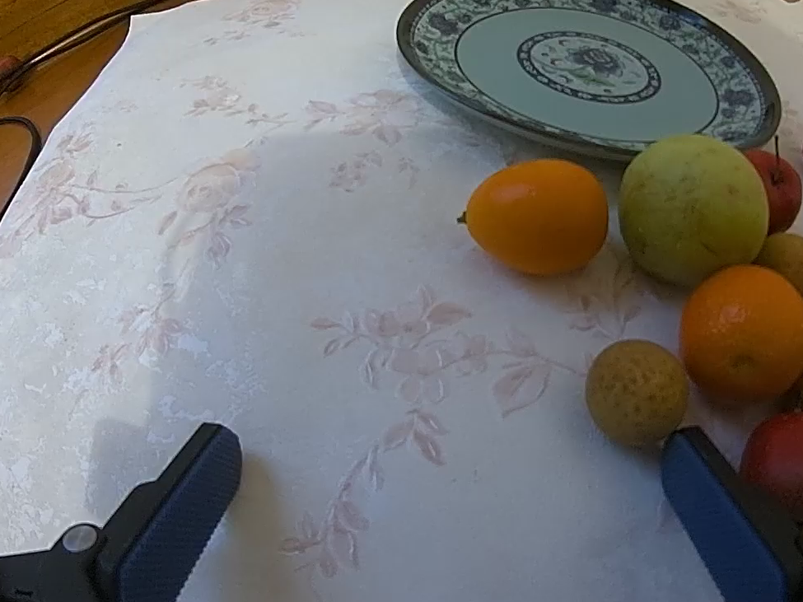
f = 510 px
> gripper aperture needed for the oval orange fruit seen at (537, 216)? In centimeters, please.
3.5 centimeters.
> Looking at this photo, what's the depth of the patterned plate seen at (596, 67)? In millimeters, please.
209 millimeters.
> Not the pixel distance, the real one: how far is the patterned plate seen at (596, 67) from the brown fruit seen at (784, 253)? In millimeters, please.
128 millimeters.
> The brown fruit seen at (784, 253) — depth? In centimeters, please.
12.3 centimeters.
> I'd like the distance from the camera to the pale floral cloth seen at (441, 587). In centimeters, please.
9.4 centimeters.
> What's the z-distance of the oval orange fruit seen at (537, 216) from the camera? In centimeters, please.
12.5 centimeters.
